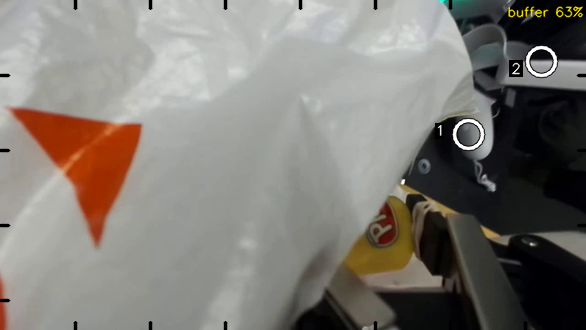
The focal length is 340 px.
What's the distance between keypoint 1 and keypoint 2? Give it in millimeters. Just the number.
126

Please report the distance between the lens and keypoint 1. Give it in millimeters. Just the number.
412

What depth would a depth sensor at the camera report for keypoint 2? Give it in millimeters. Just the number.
298

